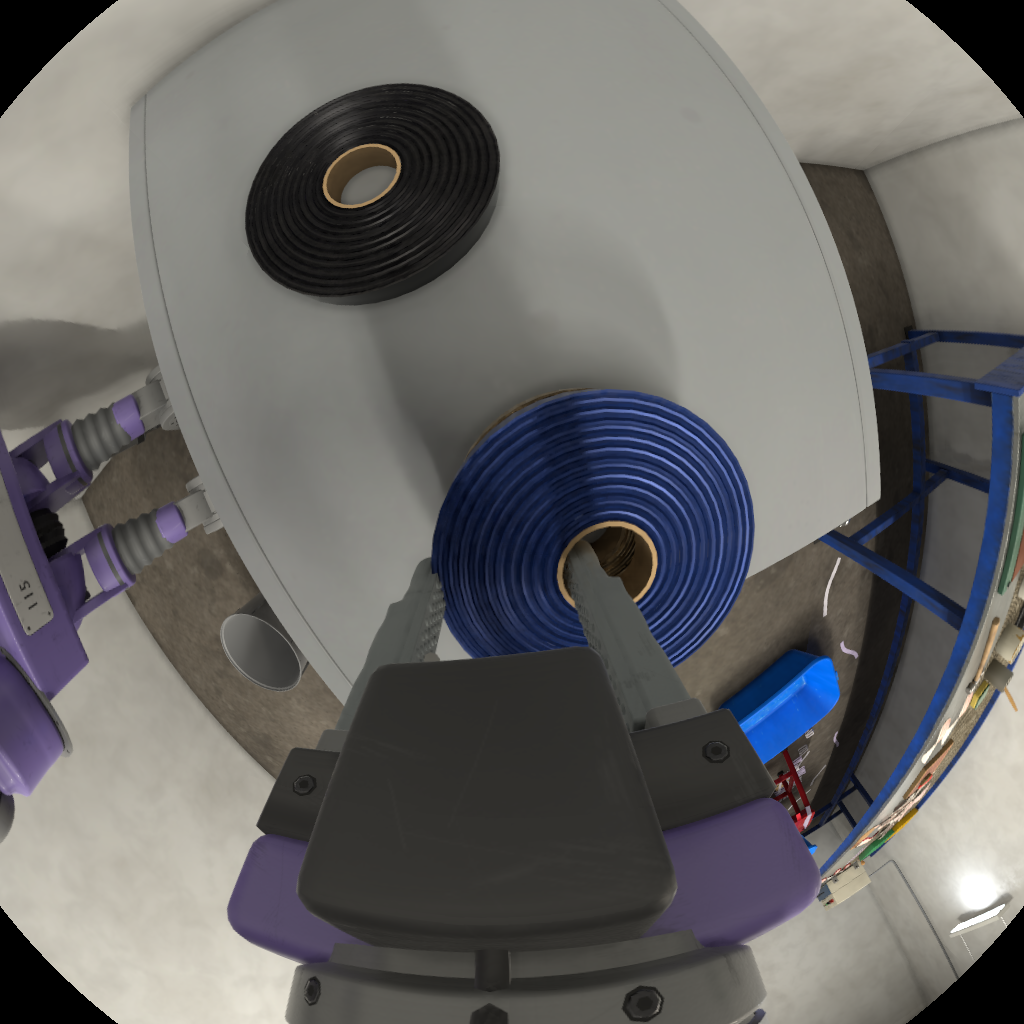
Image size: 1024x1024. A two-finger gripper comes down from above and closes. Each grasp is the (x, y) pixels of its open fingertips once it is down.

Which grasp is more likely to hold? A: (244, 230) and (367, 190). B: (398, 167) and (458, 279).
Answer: A

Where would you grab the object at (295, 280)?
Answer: [[364, 195], [494, 249]]

